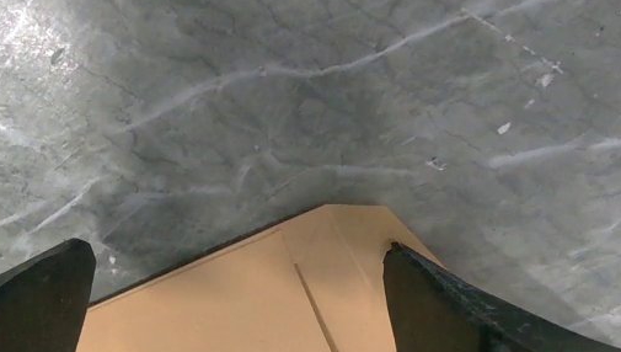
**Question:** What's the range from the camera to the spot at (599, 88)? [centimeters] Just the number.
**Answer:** 15.0

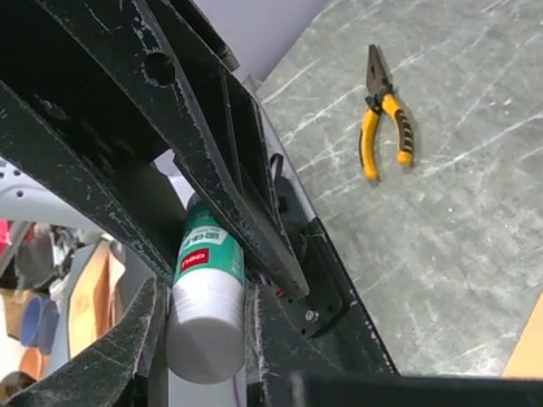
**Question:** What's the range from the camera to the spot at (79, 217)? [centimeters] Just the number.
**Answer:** 49.6

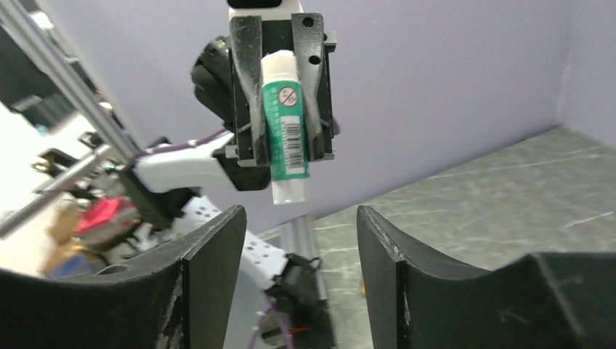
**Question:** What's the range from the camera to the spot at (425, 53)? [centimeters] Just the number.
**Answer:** 69.3

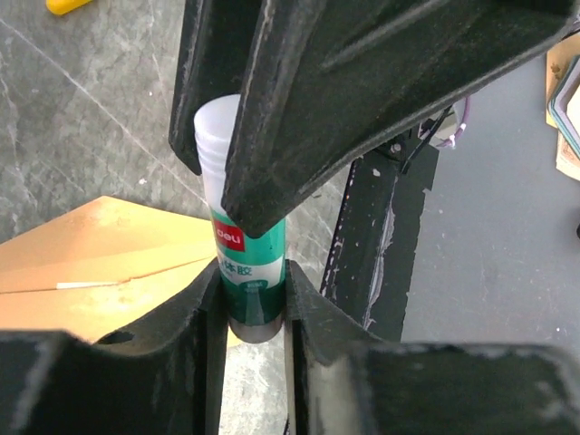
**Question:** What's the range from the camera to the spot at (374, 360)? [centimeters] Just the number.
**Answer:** 3.5

